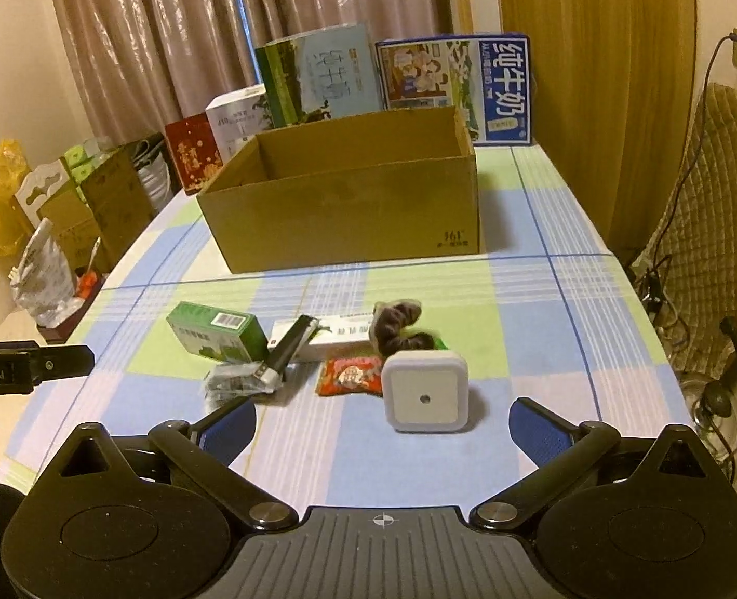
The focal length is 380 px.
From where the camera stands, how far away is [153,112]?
4.980ft

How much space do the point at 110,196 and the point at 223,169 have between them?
1050 mm

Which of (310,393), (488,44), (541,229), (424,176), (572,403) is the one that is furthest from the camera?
(488,44)

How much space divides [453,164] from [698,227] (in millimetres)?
687

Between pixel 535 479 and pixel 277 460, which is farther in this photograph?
pixel 277 460

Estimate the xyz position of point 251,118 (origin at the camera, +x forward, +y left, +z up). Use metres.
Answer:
(0.677, 0.230, 0.351)

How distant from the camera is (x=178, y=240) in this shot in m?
0.646

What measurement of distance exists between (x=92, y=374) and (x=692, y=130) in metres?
1.209

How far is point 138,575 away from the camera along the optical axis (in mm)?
36

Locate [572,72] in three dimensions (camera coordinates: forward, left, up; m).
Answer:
(0.647, -0.432, 0.492)

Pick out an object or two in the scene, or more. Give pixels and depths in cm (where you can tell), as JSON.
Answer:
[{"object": "open cardboard box", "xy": [348, 208], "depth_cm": 43.7}, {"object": "red sachet", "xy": [350, 376], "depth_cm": 34.4}, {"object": "green carton", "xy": [218, 335], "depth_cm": 37.1}, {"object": "quilted chair", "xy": [732, 197]}, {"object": "long white carton", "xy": [332, 335], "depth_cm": 37.1}, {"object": "black lighter", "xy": [288, 350], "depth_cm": 35.5}]

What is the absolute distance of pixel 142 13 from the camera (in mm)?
1162

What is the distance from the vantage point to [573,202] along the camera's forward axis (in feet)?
1.691

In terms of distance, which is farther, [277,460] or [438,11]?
[438,11]

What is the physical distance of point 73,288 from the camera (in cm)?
106.5

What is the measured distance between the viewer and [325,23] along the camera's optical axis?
1.284 meters

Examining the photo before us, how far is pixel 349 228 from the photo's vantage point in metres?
0.459

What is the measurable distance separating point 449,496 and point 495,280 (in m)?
0.253
